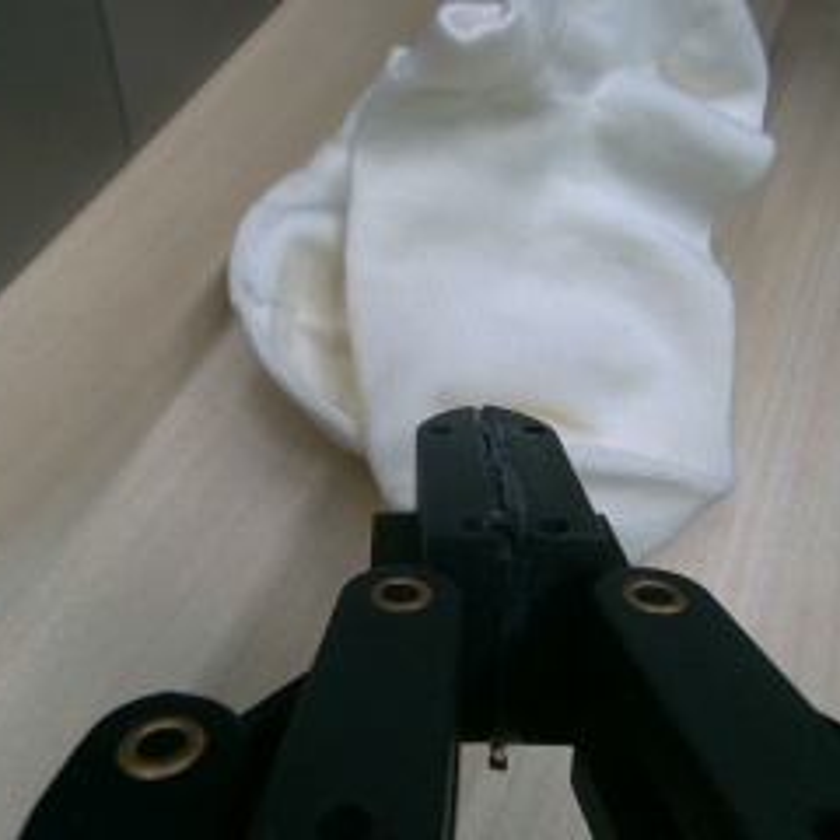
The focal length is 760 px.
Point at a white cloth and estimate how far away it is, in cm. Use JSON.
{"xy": [477, 267], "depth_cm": 14.6}
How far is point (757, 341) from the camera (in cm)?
17.7
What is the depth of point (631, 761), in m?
0.065
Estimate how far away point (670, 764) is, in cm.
5.6
